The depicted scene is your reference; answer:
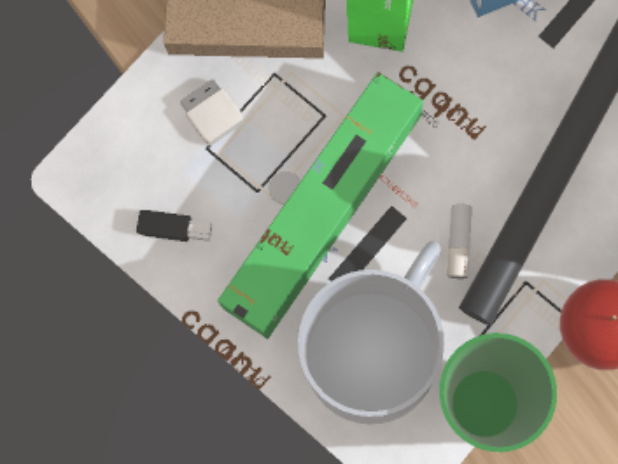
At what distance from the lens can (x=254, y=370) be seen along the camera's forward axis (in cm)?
99.0

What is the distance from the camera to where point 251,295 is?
3.136 ft

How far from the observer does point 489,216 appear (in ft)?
3.29

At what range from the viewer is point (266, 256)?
960 mm

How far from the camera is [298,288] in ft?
3.20

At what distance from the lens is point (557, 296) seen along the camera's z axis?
990mm

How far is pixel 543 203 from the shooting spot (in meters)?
0.98
